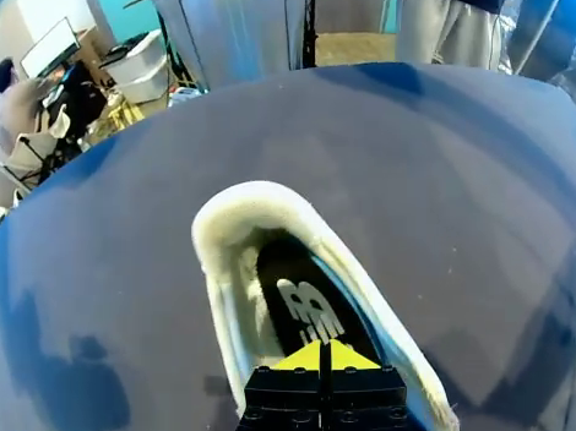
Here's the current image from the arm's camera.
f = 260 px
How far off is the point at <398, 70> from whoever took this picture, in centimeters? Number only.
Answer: 30.2
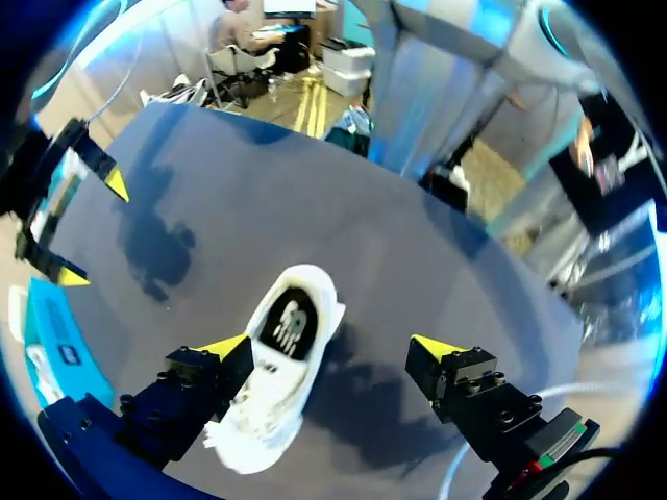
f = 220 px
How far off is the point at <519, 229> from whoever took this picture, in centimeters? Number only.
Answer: 70.3
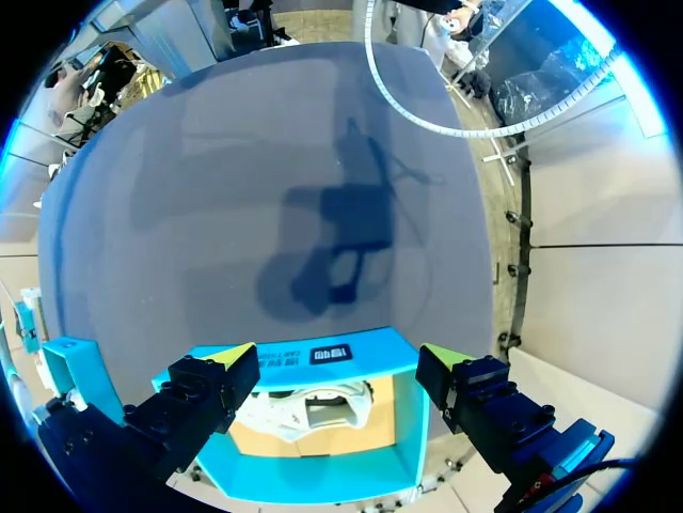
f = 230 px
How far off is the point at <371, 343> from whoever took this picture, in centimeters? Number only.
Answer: 31.2
